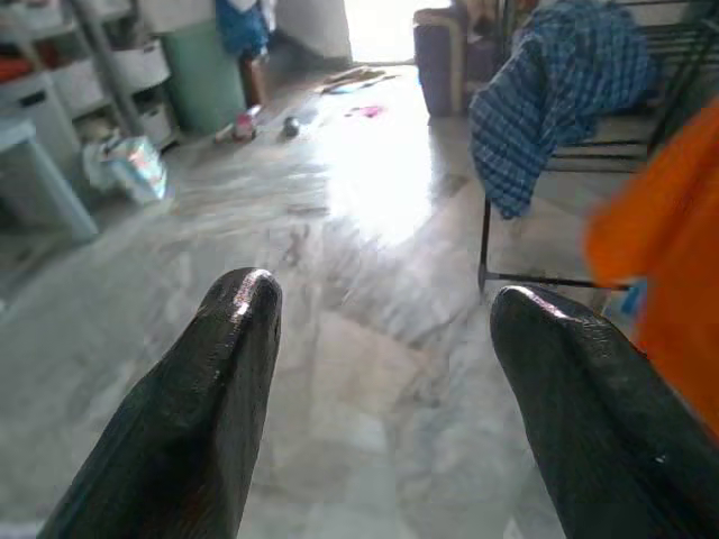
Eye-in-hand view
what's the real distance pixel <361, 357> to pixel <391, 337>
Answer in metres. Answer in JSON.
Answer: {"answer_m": 0.095}
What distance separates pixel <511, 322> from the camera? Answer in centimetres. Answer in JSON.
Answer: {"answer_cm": 9.5}
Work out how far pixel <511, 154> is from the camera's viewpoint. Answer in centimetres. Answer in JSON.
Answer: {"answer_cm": 59.7}
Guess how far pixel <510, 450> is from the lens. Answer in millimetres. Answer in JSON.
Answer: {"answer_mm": 879}
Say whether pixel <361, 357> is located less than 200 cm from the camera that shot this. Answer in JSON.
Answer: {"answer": true}
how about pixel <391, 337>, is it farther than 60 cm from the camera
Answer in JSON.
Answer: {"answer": true}
